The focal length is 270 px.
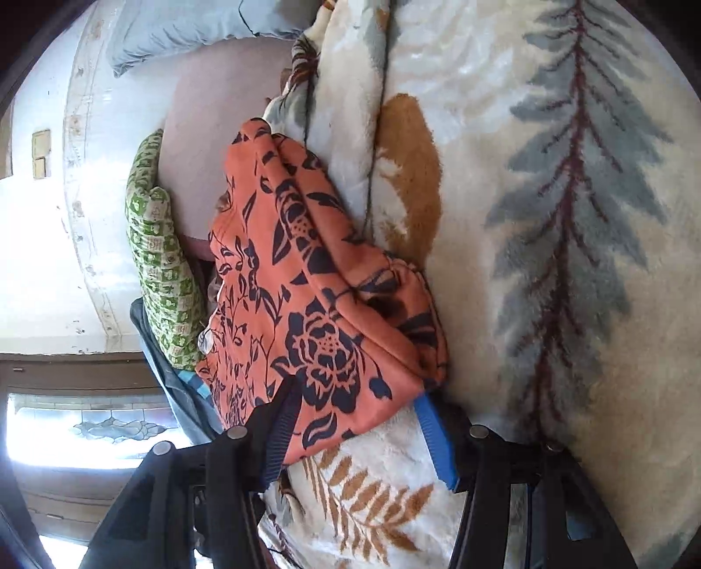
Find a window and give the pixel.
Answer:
(88,429)

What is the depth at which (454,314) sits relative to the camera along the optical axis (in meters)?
0.102

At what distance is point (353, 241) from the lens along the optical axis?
0.124m

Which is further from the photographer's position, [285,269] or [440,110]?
[285,269]

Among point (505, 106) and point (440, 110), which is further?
point (440, 110)

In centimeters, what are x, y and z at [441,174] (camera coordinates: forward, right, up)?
(10.1, 3.7, 5.7)

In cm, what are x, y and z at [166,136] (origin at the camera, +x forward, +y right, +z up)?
(34.6, -36.8, 33.5)

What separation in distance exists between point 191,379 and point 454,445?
753 millimetres

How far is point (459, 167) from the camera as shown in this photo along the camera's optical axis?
92 millimetres

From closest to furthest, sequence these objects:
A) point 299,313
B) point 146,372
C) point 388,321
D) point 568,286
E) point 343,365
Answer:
1. point 568,286
2. point 388,321
3. point 343,365
4. point 299,313
5. point 146,372

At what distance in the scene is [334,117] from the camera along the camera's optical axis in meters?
0.160

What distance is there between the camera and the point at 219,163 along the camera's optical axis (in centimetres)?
38.7

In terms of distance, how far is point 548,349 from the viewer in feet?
0.222

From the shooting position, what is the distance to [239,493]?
0.051 meters

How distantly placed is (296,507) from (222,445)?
247mm

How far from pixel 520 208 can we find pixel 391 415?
0.320 feet

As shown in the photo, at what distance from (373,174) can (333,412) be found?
0.445ft

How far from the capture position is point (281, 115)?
0.204 m
